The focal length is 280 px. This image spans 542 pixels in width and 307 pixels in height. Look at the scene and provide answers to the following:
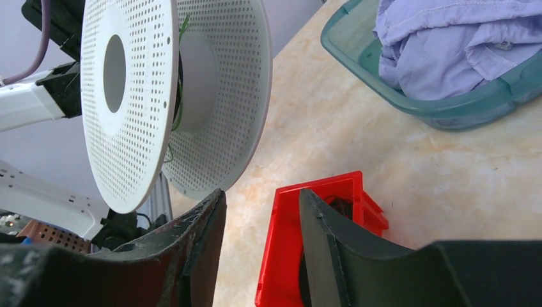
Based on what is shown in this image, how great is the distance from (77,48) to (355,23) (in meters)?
0.459

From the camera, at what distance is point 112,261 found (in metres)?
0.041

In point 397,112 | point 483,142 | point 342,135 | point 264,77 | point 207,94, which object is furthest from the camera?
point 342,135

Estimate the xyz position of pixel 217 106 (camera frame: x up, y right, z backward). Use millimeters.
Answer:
(37, -41, -211)

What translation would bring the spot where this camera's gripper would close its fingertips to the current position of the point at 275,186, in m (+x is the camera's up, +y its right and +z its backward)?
(-0.035, 0.011, -0.348)

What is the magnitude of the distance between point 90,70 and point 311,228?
0.242 metres

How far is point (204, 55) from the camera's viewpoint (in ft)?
0.686

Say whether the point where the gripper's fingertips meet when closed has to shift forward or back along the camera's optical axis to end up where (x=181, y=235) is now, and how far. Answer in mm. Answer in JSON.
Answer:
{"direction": "back", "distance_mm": 67}

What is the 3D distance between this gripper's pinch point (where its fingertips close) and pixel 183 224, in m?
0.062

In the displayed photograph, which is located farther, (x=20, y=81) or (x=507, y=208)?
(x=20, y=81)

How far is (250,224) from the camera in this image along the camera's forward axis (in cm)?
48.3

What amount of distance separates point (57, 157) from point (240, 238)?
0.610m

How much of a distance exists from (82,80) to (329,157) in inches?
13.42

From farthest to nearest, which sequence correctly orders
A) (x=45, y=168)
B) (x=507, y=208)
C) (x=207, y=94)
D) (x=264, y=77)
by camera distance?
(x=45, y=168) > (x=507, y=208) > (x=207, y=94) > (x=264, y=77)

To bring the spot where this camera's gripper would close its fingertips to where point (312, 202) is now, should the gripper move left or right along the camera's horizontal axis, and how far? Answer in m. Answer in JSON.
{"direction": "right", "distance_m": 0.021}

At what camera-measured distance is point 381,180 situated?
365 mm

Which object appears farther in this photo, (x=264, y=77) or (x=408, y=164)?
(x=408, y=164)

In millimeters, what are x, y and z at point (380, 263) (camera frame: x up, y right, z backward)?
(-18, 18, -45)

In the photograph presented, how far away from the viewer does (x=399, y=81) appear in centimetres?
39.2

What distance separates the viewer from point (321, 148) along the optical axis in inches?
18.60

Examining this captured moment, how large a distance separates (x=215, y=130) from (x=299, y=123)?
1.165 ft

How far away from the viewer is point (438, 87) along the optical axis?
33.2 centimetres

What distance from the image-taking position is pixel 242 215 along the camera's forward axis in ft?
1.680

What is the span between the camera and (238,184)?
573 millimetres

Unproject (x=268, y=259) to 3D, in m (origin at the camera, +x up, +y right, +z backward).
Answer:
(-0.119, -0.003, -0.315)

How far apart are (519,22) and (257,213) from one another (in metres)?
0.424
